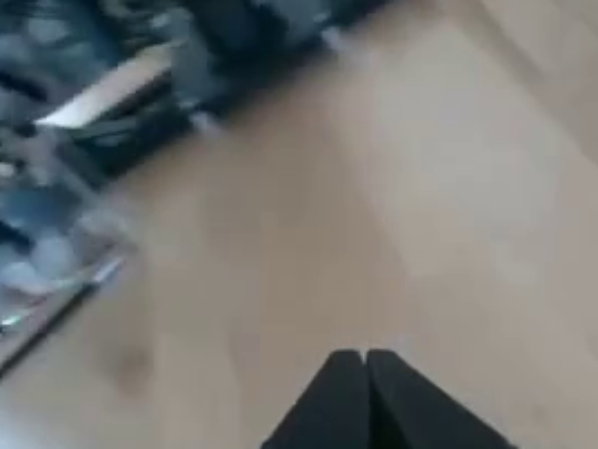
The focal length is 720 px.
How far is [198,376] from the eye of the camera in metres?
0.356

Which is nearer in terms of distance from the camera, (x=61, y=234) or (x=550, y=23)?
(x=550, y=23)

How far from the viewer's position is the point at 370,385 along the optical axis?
8.9 centimetres

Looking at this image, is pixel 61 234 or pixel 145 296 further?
pixel 61 234

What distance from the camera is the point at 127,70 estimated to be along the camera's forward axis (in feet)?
2.112

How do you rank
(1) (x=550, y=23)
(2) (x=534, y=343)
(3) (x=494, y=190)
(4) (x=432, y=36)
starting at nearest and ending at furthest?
(2) (x=534, y=343)
(3) (x=494, y=190)
(1) (x=550, y=23)
(4) (x=432, y=36)

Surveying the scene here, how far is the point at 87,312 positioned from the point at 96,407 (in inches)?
3.26

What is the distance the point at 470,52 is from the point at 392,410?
1.227 ft

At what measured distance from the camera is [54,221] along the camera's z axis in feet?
1.554

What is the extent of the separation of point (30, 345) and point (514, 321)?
1.028ft

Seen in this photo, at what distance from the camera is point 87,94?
0.644 m

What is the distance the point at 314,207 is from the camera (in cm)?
40.1

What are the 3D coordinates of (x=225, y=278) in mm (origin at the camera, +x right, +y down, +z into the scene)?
(-41, 30, 398)

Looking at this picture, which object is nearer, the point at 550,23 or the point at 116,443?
the point at 116,443

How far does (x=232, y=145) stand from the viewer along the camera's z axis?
494 millimetres

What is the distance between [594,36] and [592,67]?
0.027m

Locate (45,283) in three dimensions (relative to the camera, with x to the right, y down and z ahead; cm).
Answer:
(-17.4, 4.1, 48.9)

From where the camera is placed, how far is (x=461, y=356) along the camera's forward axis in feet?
0.938

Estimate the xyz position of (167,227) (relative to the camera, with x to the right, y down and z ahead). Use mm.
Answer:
(-85, 3, 465)

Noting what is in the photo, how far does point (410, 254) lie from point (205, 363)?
4.59 inches

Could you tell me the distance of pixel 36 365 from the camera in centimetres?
43.9

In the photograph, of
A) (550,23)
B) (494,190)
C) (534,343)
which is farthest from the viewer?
(550,23)
